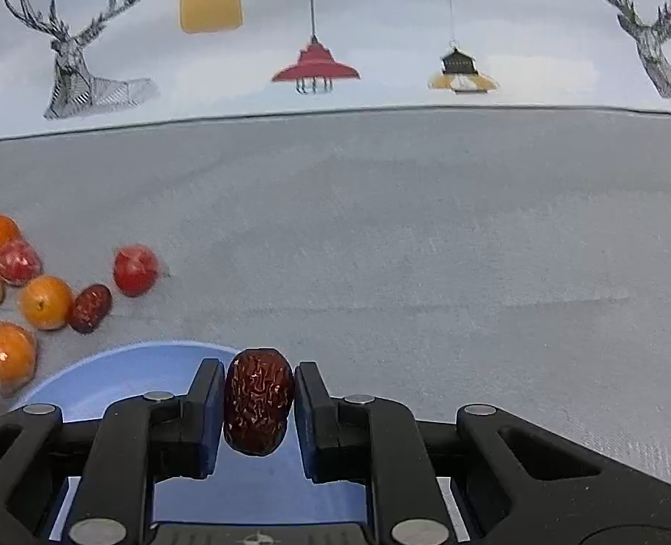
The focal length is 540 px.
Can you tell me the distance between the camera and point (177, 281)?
34.1 cm

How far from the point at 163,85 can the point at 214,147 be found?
126 mm

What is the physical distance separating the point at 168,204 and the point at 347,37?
25.2 cm

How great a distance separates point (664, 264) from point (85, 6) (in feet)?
1.949

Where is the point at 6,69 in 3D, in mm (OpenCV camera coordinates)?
(-374, -236, 519)

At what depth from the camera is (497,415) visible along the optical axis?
92 mm

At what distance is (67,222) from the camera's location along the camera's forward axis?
379 mm

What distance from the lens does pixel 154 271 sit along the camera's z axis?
1.106 feet

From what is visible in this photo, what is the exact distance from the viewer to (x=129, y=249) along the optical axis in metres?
0.336

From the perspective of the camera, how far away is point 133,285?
13.02 inches

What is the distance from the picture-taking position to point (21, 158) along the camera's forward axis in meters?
0.439

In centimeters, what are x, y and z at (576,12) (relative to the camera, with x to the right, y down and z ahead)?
(26.3, -26.5, 49.1)

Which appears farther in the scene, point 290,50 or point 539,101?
point 290,50

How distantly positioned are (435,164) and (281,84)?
0.581 ft

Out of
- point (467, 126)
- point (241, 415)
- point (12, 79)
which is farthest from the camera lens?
point (12, 79)

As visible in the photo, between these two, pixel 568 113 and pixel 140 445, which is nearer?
pixel 140 445

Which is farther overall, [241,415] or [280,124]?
[280,124]

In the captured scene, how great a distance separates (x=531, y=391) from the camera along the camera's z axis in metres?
0.278

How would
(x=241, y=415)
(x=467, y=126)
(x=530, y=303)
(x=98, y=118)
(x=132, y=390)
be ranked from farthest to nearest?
(x=98, y=118), (x=467, y=126), (x=530, y=303), (x=132, y=390), (x=241, y=415)

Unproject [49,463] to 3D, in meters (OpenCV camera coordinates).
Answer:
(-0.044, 0.031, 0.075)

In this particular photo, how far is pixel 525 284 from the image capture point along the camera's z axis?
32.5 centimetres

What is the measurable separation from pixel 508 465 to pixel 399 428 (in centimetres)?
2.1

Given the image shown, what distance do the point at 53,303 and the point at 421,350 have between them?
219mm
